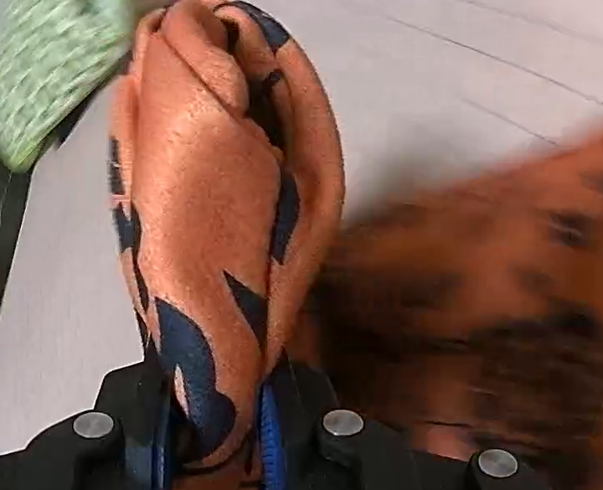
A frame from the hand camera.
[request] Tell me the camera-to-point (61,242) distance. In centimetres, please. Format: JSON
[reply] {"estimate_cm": 79.9}
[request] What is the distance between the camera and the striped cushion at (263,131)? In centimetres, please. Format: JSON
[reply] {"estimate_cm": null}
